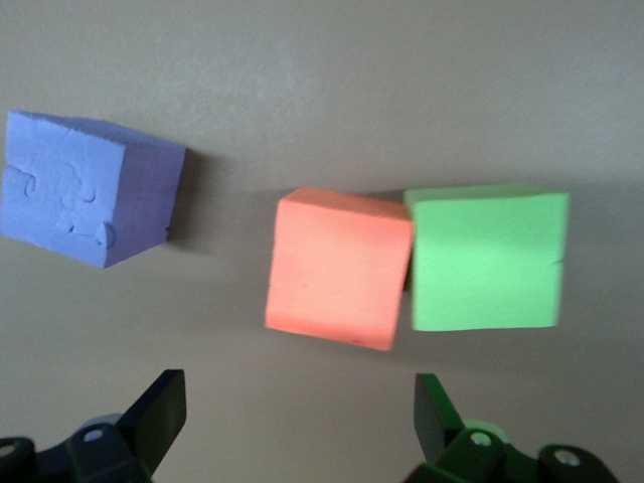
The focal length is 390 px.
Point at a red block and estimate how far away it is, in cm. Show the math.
Pixel: (343, 246)
Opposite edges: (273, 256), (403, 278)
Size in the image = √((403 - 273)² + (278 - 256)²) = 132 px
Physical size ≈ 5.7 cm
Distance from the camera = focal length · physical size / size in the image = 390 · 5.7 / 132 = 16.8 cm
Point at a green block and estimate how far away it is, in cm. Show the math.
Pixel: (490, 242)
Opposite edges: (413, 260), (563, 254)
Size in the image = √((563 - 413)² + (260 - 254)²) = 150 px
Physical size ≈ 6.0 cm
Distance from the camera = focal length · physical size / size in the image = 390 · 6.0 / 150 = 15.6 cm
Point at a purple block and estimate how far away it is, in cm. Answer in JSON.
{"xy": [91, 185], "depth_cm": 17.8}
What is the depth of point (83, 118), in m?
0.219
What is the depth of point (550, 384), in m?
0.237
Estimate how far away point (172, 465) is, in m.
0.287
